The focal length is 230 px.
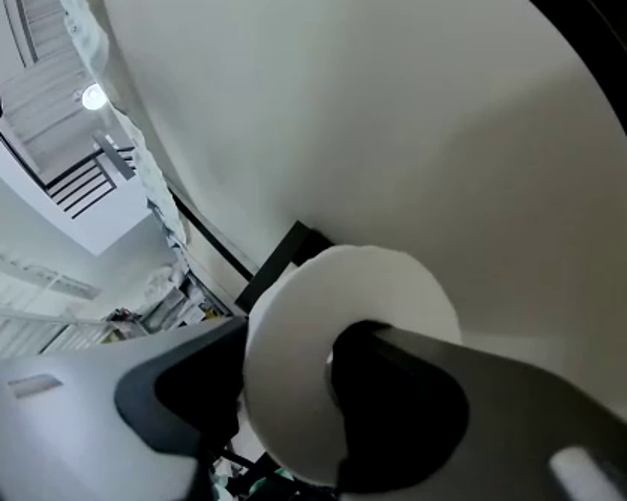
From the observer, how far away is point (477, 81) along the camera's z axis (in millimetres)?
55

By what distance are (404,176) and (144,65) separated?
313 millimetres

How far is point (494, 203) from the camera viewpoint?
88 millimetres

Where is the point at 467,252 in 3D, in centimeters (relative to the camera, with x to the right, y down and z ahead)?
(9.1, 0.4, 12.4)

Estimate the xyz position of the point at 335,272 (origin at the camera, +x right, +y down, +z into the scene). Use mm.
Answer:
(8, 8, 87)

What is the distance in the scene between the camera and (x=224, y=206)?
43.3 centimetres

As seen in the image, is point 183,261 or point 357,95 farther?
point 183,261

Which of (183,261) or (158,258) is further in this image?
(158,258)

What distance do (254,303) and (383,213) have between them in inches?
5.27

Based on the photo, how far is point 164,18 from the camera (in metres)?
0.096

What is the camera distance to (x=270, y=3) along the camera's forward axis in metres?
0.064

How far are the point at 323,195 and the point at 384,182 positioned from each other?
6.0 centimetres

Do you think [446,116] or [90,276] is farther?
[90,276]

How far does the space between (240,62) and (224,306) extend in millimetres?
2533

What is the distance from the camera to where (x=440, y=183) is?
10.0 cm

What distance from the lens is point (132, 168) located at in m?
2.483

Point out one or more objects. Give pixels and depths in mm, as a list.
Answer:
- roll (287,387): 82 mm

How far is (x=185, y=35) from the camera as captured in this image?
4.07 inches
